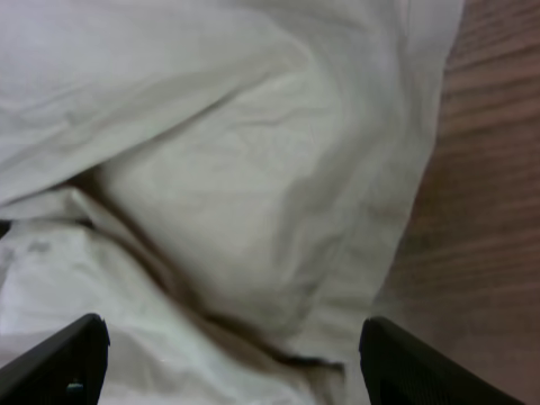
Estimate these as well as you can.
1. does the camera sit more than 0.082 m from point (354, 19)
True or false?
true
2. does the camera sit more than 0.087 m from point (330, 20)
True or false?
true
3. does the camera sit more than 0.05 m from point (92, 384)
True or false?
true
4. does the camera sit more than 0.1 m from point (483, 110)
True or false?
true
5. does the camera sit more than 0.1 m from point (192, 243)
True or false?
true
